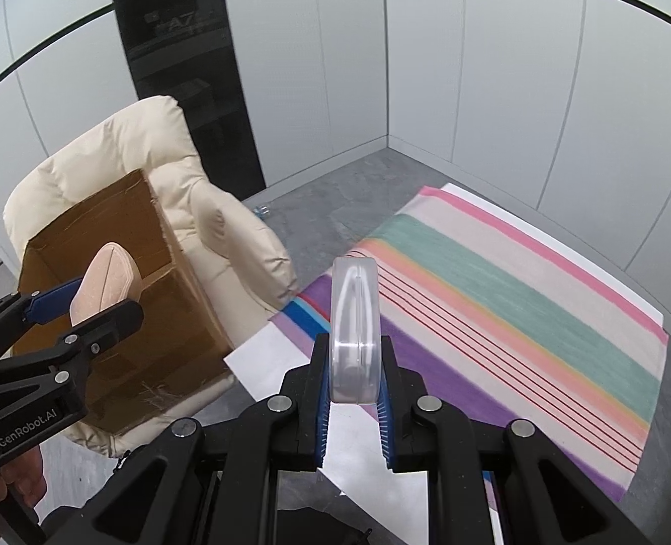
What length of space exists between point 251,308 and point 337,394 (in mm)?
433

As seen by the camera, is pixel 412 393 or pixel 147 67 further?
pixel 147 67

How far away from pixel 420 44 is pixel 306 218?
0.940 metres

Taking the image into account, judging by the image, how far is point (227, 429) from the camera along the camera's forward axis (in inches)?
2.80

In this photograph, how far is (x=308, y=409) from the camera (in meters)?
0.076

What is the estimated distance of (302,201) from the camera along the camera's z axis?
53.73 inches

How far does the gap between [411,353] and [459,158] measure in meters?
1.197

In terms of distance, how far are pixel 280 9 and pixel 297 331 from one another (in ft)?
3.730

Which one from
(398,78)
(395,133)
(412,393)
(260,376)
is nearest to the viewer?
(412,393)

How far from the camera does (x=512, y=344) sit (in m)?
0.362

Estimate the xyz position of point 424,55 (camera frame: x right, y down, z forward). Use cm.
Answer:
(38.2, -94.8, 107.0)

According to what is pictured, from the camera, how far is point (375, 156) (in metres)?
1.569

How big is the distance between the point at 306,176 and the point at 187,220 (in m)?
0.897

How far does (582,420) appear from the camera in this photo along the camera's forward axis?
270mm

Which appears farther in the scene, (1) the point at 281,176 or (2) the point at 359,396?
(1) the point at 281,176

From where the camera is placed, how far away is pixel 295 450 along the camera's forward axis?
64 millimetres

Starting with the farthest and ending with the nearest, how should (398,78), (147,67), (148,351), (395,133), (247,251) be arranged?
1. (395,133)
2. (398,78)
3. (147,67)
4. (247,251)
5. (148,351)

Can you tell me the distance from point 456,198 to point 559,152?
699 mm

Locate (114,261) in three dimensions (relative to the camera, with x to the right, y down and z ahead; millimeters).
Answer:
(-132, -5, 150)

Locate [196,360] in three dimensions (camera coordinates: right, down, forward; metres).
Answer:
(-0.185, 0.117, 0.371)

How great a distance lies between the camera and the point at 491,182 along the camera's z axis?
1.204 meters

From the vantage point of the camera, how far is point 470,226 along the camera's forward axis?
51.4 cm
